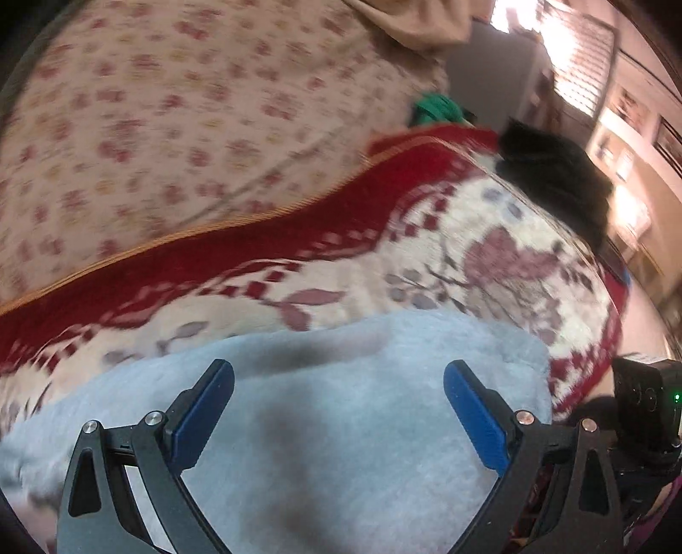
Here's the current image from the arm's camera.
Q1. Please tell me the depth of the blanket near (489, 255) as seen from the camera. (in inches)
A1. 12

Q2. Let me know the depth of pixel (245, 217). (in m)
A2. 0.35

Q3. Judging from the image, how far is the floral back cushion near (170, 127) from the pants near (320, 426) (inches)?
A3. 15

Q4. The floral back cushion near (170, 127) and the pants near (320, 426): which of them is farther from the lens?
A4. floral back cushion

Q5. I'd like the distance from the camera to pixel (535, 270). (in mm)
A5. 265

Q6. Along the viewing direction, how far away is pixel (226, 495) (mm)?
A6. 92

